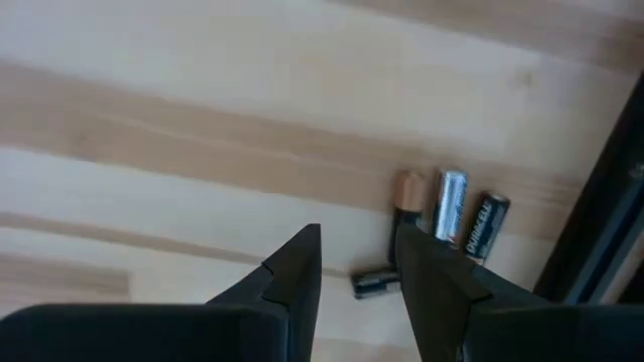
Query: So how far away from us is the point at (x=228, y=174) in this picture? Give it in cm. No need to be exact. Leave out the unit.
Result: 16
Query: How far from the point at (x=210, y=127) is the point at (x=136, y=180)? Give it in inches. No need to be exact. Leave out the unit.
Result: 2
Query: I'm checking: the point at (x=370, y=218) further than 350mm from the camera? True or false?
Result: false
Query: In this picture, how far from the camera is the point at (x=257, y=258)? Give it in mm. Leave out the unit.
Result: 178
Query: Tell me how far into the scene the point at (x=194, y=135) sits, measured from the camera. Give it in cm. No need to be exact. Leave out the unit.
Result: 15
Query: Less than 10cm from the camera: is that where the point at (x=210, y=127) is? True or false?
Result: false
